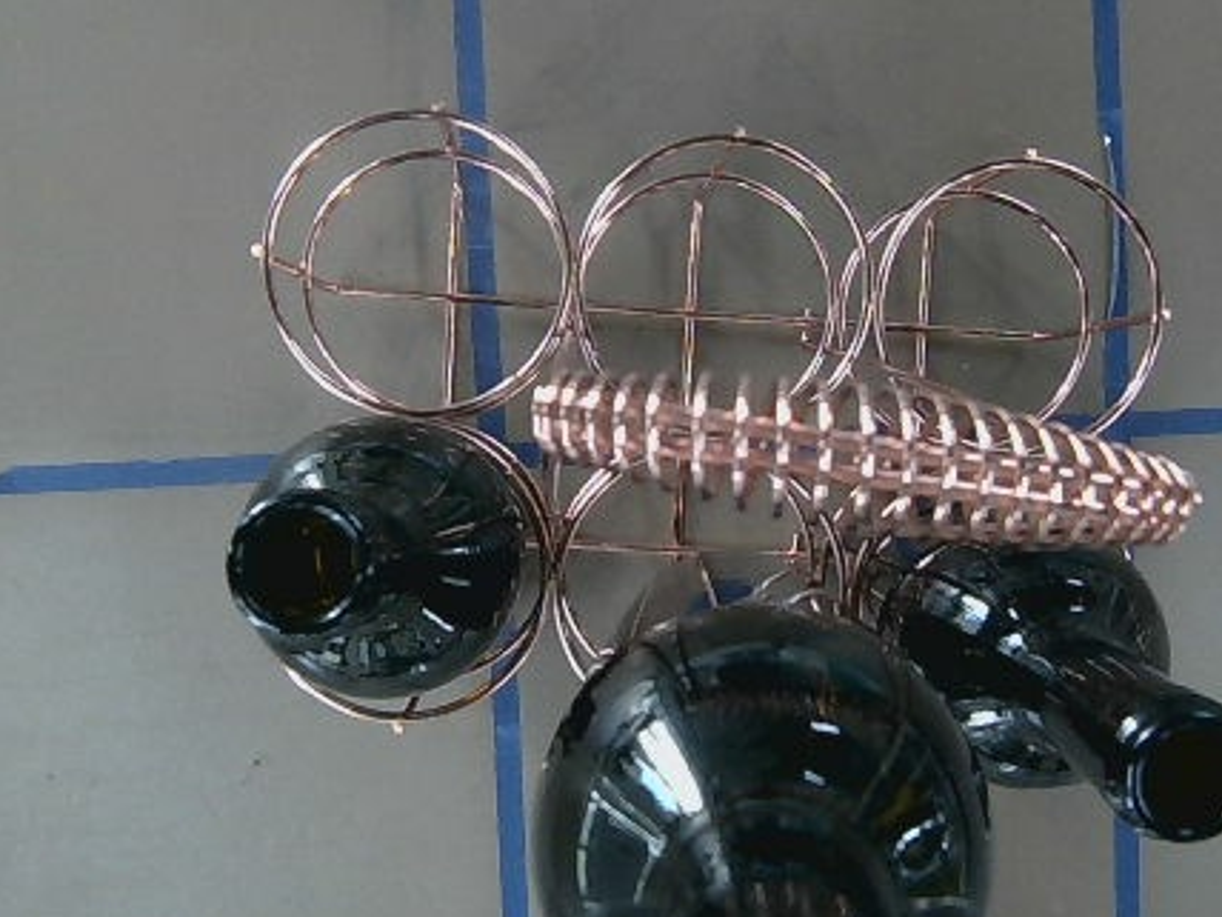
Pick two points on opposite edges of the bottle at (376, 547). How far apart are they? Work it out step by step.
Actual span: about 7.0 cm
Edge pixels: (355, 696), (395, 419)
Span in the image = sqrt((395 - 355)^2 + (696 - 419)^2) = 280 px
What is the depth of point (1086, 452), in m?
0.178
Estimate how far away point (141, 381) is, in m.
0.479
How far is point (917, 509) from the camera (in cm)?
18.1
